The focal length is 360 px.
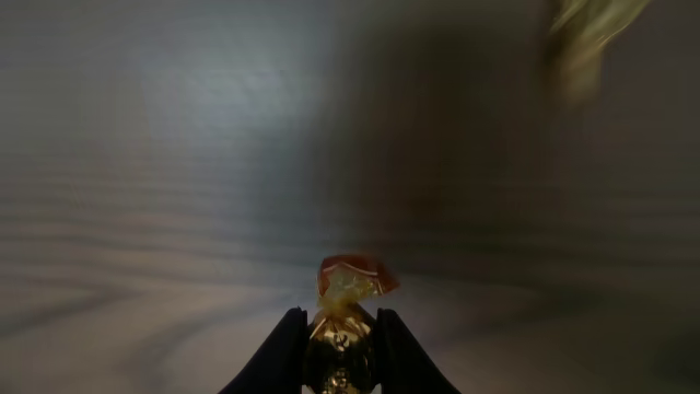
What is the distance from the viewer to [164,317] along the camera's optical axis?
144 millimetres

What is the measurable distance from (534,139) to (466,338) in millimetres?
81

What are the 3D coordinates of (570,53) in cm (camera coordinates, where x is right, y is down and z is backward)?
(7.0, -4.6, -11.1)

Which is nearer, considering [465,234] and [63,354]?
[465,234]

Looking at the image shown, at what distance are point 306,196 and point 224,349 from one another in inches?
2.98

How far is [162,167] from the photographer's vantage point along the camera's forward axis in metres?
0.125

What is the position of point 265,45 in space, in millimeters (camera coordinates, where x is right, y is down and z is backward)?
(-26, -49, -113)

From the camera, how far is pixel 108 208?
13.0cm

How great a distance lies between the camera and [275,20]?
111 millimetres

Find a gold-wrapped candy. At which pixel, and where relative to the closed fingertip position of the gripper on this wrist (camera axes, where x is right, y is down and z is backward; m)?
(352, 286), offset (0.001, -0.010, 0.015)

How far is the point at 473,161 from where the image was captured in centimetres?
12.2

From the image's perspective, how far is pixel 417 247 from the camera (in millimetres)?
132

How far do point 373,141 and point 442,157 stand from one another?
2.4 centimetres

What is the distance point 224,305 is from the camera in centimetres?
14.1

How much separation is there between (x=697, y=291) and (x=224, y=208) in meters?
0.178

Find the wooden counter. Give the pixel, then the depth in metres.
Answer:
(165,164), 0.125 metres

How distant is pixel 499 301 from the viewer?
138 millimetres

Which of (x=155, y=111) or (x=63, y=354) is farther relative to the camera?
(x=63, y=354)
